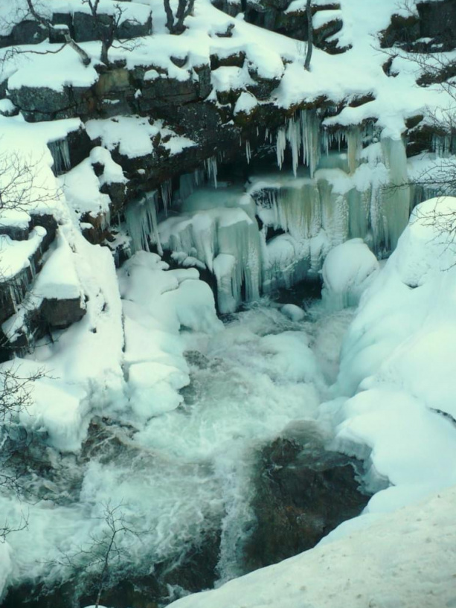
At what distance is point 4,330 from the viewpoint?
347 inches

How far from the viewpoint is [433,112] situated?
14.3 metres

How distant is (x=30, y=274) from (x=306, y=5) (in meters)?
10.3

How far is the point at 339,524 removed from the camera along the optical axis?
7.39 m

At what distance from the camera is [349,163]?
1440 centimetres

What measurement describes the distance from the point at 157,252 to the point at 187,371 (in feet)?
12.0

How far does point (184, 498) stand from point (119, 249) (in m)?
6.20

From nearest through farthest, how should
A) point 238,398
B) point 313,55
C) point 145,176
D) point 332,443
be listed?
point 332,443, point 238,398, point 145,176, point 313,55

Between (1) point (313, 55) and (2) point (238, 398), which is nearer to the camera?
(2) point (238, 398)

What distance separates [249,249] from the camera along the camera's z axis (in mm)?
14080

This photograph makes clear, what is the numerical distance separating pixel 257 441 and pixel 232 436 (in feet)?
1.44

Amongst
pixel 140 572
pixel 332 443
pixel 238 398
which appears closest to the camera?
pixel 140 572

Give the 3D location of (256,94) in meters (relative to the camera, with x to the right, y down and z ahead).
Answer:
(0.62, -4.61, 13.18)

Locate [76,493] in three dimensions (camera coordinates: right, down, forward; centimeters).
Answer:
(-215, 269, 849)

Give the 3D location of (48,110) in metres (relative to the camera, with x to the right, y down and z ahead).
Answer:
(-3.49, -3.76, 11.61)

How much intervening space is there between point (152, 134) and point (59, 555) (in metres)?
8.48

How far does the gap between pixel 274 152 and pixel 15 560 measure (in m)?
11.0

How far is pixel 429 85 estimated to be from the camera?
1516cm

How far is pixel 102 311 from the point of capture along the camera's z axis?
10543 millimetres

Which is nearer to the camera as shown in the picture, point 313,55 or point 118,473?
point 118,473

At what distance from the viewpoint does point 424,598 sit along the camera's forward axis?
403 cm

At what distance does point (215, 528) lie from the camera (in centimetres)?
790

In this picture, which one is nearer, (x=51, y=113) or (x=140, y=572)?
(x=140, y=572)
